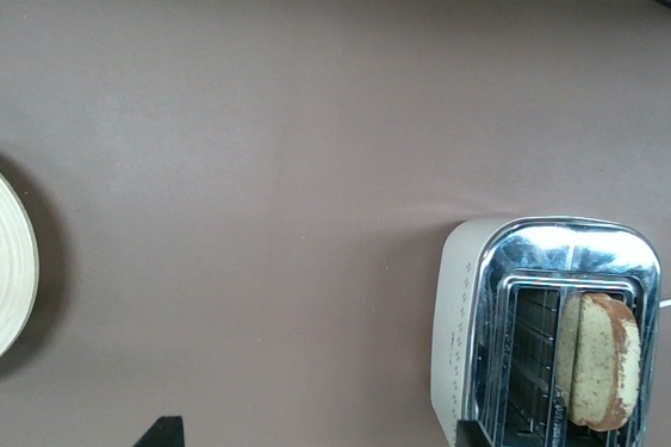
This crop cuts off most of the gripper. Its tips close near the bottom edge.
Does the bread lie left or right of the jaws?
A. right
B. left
A
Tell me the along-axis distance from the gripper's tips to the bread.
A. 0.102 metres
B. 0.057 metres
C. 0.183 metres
C
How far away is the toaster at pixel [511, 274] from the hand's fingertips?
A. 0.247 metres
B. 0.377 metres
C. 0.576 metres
A
